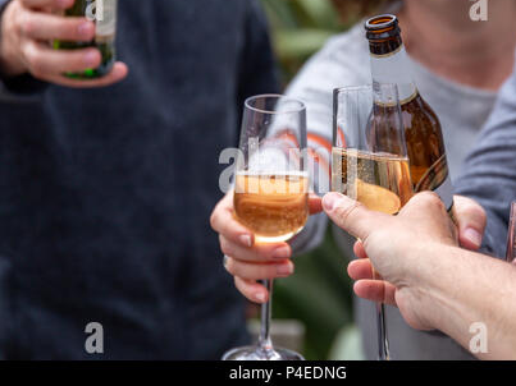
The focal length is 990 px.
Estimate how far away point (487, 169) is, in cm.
103.3
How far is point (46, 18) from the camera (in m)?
0.955
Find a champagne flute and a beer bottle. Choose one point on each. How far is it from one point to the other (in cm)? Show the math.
Champagne flute: at (370, 157), depth ≈ 74.3 cm
Beer bottle: at (411, 109), depth ≈ 79.6 cm
Offset across the image ≈ 5.5 cm
Depth offset = 79.6 - 74.3 = 5.3 cm
Straight-line distance = √(offset across the image² + depth offset²) = √(5.5² + 5.3²) = 7.6 cm
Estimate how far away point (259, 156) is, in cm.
84.8
